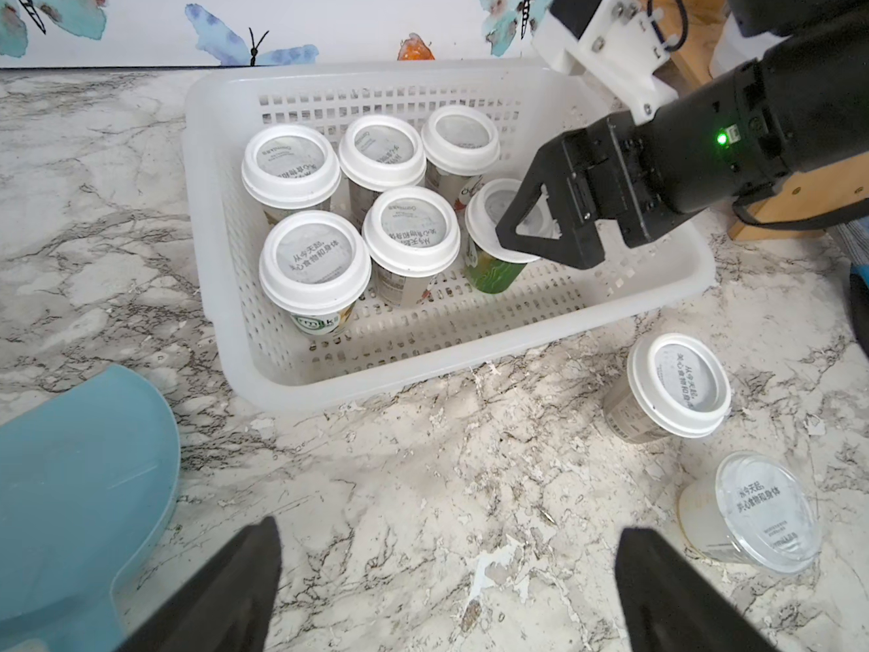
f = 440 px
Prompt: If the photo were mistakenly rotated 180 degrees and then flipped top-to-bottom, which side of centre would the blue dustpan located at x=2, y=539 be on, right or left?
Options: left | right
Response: right

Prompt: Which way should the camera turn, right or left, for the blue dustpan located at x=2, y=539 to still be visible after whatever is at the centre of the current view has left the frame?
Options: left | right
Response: left

